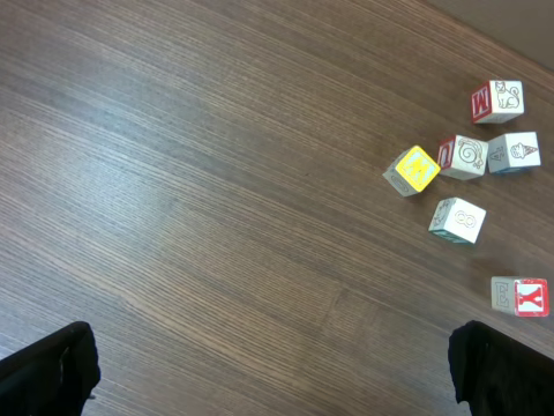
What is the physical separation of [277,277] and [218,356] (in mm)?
81

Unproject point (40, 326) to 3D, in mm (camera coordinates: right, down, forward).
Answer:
(-193, 97, 305)

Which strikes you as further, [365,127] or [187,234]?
[365,127]

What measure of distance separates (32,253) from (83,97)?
5.52 inches

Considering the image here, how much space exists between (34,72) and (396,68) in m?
0.33

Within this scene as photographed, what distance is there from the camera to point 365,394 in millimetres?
318

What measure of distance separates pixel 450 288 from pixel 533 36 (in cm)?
24.7

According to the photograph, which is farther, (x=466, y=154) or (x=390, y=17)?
(x=390, y=17)

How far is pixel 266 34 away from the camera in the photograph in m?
0.35

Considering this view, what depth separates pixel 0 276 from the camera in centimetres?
30.7

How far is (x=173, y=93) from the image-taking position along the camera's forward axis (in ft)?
1.10

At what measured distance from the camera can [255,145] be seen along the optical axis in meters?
0.34

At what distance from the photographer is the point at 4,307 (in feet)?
1.00

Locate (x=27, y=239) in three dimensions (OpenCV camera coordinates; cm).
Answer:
(-20.9, 2.7, 31.2)

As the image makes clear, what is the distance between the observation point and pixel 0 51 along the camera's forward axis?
32.9 cm

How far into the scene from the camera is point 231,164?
33.3 cm
